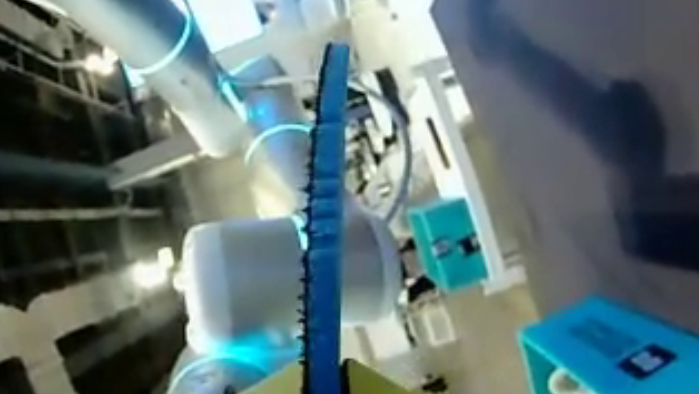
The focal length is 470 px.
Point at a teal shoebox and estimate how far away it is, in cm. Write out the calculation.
Position in the image: (444, 228)
Edges: (434, 202), (461, 287)
Size in the image = √((461 - 434)² + (287 - 202)²) = 89 px
True size ≈ 30.2 cm
Distance from the camera = focal length × true size / size in the image = 470 × 30.2 / 89 = 159.5 cm
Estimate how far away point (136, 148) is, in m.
7.02
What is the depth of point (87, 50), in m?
6.01
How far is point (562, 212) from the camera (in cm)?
68.2
